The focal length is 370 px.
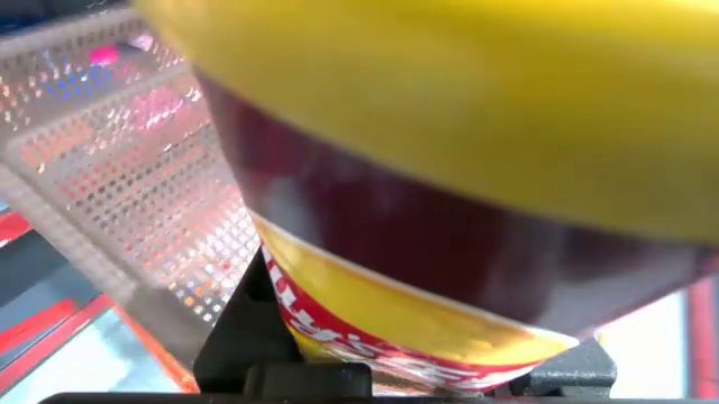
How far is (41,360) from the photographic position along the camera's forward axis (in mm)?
802

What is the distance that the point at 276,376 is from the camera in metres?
0.07

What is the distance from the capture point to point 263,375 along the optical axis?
0.228 feet

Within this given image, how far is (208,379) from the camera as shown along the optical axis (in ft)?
0.24

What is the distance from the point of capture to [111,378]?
82.6cm

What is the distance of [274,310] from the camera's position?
0.272 feet

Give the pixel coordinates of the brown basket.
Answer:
(124, 167)

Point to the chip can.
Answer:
[426, 225]
